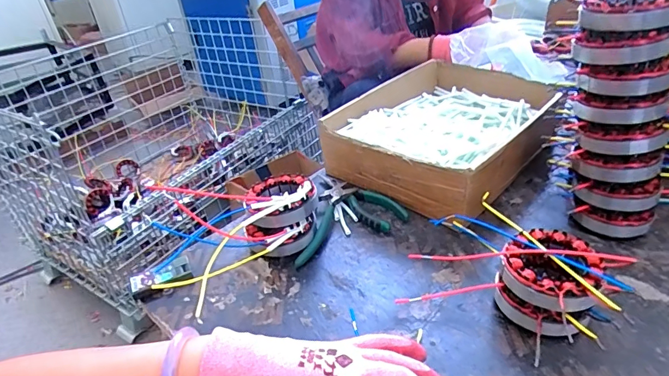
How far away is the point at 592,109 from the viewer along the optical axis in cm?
45.9

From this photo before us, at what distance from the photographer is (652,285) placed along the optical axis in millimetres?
446

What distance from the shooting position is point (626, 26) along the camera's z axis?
1.329 ft

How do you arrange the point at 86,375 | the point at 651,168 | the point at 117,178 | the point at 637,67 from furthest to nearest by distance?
the point at 117,178, the point at 651,168, the point at 637,67, the point at 86,375

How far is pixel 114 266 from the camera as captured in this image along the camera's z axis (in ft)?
3.330

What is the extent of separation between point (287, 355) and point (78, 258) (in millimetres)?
1075

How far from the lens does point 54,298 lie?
136.1 centimetres

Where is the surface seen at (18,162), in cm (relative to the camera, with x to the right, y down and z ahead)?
(-81.5, -6.5, 112.1)

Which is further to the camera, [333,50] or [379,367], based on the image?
[333,50]

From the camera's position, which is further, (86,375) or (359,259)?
(359,259)

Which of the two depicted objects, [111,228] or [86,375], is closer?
[86,375]

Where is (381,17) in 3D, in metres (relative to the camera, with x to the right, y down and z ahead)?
(0.109, -0.399, 1.018)

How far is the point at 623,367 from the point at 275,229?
35.4cm

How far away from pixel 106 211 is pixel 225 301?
1.049 m

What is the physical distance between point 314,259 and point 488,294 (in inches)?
7.68

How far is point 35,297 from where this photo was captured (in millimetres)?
1364

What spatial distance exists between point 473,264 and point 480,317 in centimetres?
7.8

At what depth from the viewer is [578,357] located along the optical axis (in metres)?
0.385

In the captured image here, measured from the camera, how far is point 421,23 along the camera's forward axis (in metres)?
1.096

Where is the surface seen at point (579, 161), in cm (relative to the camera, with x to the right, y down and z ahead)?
(27.5, -3.0, 48.9)

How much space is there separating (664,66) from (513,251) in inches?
9.03

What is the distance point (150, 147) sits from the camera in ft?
5.448

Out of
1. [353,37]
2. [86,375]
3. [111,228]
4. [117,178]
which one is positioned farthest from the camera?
[117,178]
